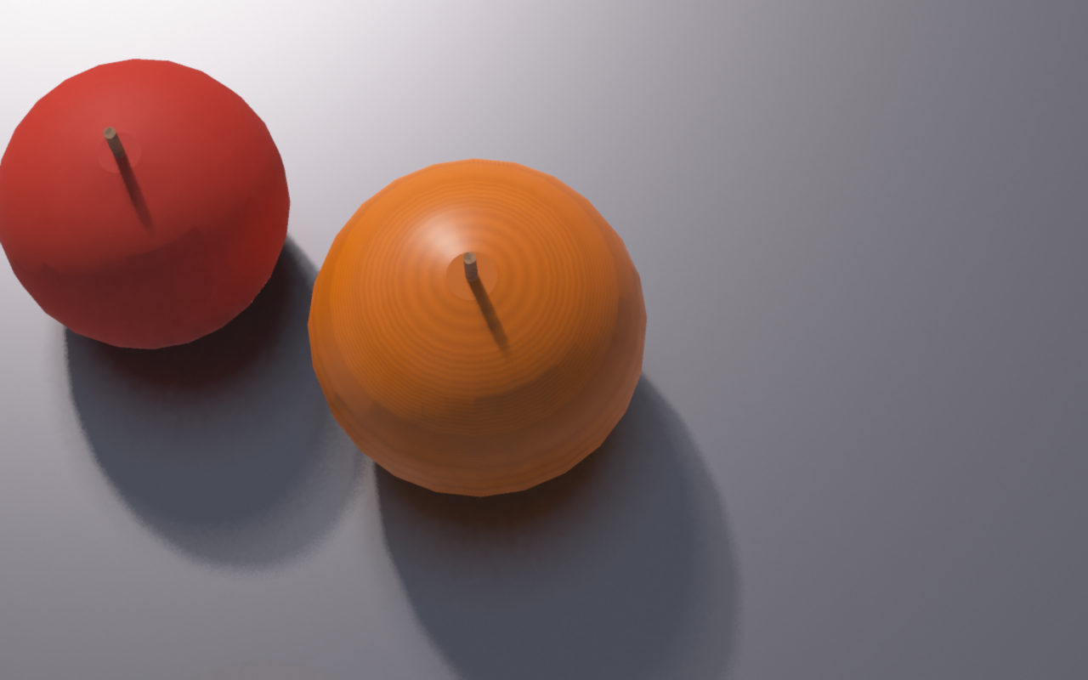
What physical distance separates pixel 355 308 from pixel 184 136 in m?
0.053

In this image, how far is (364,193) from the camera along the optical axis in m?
0.525

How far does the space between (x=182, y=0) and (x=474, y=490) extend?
0.492ft

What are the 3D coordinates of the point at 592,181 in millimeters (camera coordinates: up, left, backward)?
(36, -11, -526)

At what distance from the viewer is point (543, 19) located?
1.767 feet

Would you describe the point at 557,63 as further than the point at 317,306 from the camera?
Yes

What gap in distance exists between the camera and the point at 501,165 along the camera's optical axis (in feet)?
1.547

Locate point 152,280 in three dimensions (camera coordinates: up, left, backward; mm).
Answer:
(12, 80, -469)

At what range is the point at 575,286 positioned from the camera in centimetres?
45.4

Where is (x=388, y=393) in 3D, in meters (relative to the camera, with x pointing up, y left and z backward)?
(-0.010, 0.031, -0.453)

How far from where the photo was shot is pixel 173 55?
0.537 meters

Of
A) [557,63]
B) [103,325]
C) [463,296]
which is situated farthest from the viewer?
[557,63]

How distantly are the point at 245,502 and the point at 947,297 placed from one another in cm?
16.3

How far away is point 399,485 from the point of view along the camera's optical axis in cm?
50.4

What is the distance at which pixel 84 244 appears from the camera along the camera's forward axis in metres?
0.466

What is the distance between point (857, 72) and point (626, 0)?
0.057 metres

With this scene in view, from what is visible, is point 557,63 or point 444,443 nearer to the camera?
point 444,443

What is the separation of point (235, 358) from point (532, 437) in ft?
0.294

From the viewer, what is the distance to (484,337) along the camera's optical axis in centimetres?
44.7

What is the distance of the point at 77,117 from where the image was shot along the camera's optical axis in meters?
0.471

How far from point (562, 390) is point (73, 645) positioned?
126 millimetres

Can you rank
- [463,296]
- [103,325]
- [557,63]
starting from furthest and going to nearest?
[557,63] > [103,325] > [463,296]
